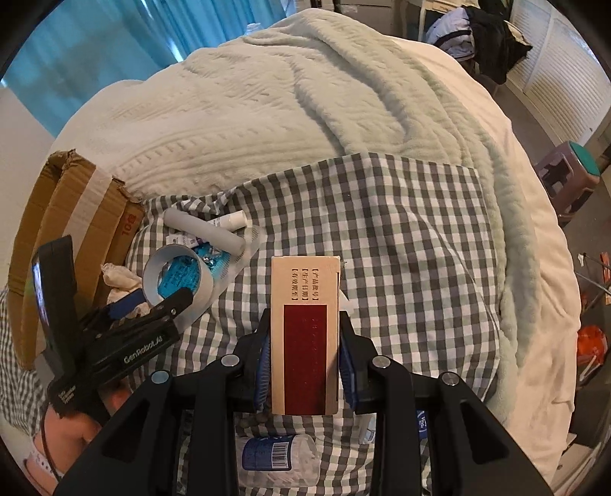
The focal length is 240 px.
Q1. Give a pixel on the medicine carton, and its distance along the optical axis in mm. If something is missing from the image, reply skip.
A1. x=304, y=331, 92 mm

Q2. As seen in the photo, which lies farther from the camera: point x=484, y=277 or point x=304, y=398?
A2. point x=484, y=277

